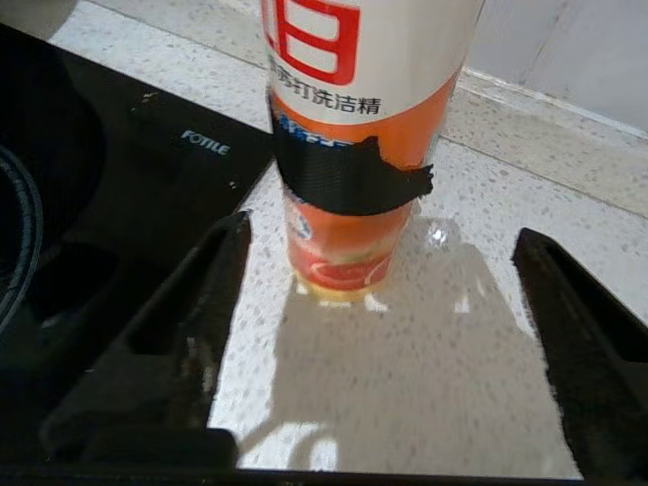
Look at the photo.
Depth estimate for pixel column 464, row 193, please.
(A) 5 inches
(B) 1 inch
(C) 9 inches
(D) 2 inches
C
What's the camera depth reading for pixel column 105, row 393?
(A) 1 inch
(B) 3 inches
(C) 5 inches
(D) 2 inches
B
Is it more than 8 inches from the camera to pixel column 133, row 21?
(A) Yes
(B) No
A
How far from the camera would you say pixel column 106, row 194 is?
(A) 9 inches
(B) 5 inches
A
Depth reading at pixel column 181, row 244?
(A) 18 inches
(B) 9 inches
B
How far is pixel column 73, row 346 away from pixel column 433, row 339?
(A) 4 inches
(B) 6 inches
B
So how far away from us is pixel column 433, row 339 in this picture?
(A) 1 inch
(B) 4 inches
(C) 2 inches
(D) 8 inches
D
